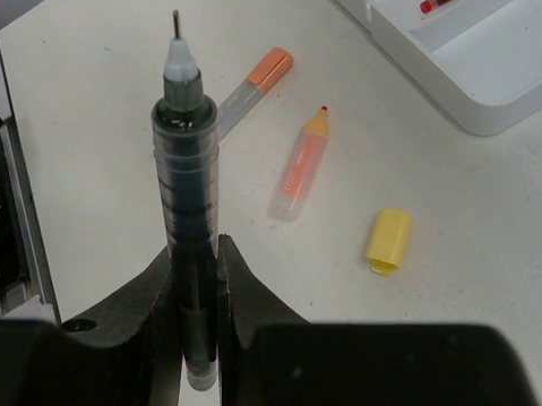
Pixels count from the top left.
Distance (the uncapped black pen near [186, 167], the orange marker near [250, 83]): 350 mm
greater camera distance (the tray, the uncapped black pen): the tray
the open highlighter end-to-end length: 103 mm
the yellow eraser long side: 47 mm
width across the yellow eraser: 25 mm
